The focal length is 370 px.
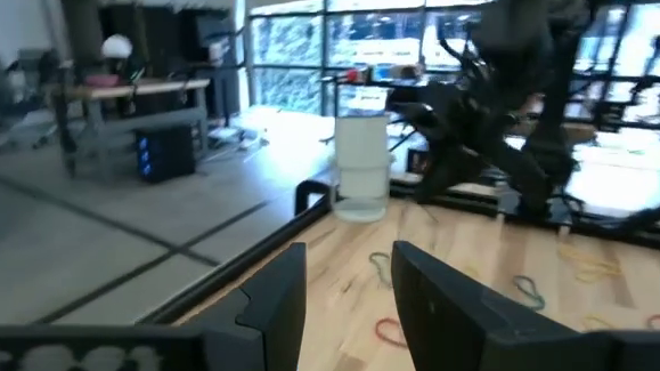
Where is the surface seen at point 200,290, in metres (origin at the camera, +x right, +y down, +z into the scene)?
(-0.171, 0.138, 0.476)

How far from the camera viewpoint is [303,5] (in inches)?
195.88

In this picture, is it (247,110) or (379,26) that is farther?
(247,110)

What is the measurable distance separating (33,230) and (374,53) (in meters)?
4.138

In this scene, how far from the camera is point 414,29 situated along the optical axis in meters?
4.682

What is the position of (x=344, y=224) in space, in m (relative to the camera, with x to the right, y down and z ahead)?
(0.028, 0.074, 0.704)

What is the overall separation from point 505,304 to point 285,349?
42 millimetres

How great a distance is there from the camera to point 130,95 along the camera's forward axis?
3214mm

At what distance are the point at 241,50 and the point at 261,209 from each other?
311.7cm

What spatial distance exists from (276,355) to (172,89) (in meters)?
3.923

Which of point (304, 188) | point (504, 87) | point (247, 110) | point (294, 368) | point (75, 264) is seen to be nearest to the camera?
point (294, 368)

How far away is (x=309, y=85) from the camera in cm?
523.4

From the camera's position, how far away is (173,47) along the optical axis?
13.010ft

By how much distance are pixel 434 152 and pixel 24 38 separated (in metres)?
5.040

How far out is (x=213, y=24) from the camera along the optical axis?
14.240ft

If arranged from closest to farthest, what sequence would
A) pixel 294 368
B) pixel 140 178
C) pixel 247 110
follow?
1. pixel 294 368
2. pixel 140 178
3. pixel 247 110

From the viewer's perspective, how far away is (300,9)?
16.442ft

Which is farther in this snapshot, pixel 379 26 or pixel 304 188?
pixel 379 26

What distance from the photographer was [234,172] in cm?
365.7

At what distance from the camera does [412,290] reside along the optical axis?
88 millimetres

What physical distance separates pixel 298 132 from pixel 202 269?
10.747ft

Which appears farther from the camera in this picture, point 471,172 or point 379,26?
point 379,26

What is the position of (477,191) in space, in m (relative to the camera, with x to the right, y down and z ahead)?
(0.325, 0.013, 0.825)
